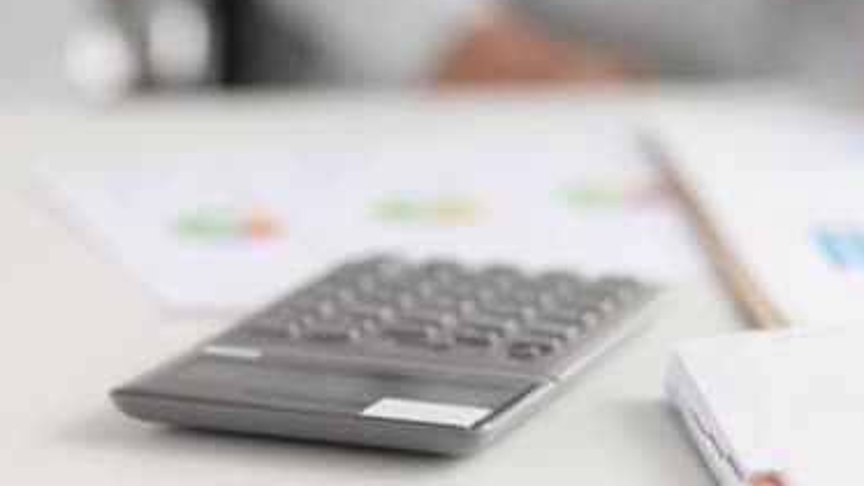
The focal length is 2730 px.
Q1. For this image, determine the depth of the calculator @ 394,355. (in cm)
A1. 79.3cm

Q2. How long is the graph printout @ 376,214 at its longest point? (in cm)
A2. 22.5cm

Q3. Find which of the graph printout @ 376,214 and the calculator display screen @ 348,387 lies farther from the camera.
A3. The graph printout

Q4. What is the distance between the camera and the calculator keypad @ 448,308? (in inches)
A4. 32.8in

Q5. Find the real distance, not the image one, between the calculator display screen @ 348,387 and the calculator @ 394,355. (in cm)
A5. 2.6cm

